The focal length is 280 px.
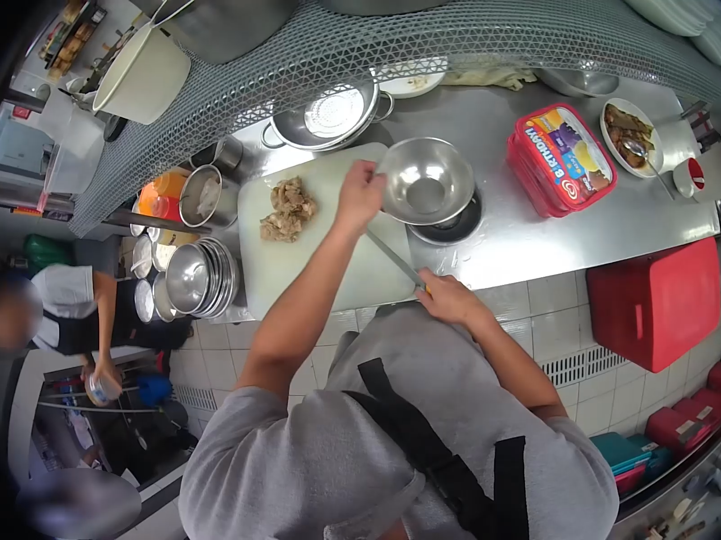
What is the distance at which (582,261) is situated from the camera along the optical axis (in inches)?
18.65

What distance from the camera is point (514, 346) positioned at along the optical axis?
0.366 m

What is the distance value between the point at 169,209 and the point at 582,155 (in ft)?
3.148

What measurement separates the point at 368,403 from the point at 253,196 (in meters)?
0.573

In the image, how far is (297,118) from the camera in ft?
1.862

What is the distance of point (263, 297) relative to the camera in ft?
2.037

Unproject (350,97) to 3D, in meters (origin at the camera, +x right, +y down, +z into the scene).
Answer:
(-0.030, -0.386, 0.537)

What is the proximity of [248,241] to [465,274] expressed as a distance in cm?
49.2

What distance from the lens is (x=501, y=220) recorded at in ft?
1.709

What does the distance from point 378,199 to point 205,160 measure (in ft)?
1.958

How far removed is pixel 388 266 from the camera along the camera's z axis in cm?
56.2

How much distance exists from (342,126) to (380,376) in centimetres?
51.6

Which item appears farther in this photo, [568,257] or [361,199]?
[568,257]

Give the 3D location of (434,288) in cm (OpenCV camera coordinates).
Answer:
(12.0, 3.0, 44.1)

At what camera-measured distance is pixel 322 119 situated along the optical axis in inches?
22.20

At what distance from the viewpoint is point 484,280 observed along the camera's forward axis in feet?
1.728

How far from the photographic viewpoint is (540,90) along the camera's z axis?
496 millimetres

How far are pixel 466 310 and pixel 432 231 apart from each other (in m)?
0.190

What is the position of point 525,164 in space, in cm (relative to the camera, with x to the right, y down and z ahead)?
(31.1, -20.4, 43.4)
